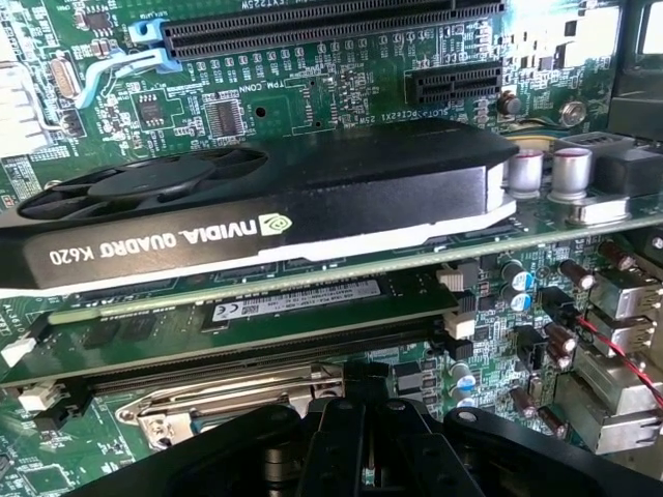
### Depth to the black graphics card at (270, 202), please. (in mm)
The black graphics card at (270, 202) sits about 62 mm away.

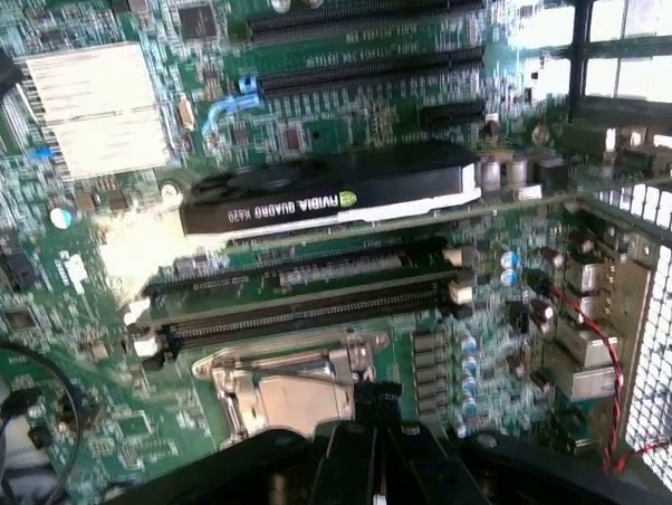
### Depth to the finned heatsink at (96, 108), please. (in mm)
The finned heatsink at (96, 108) sits about 168 mm away.

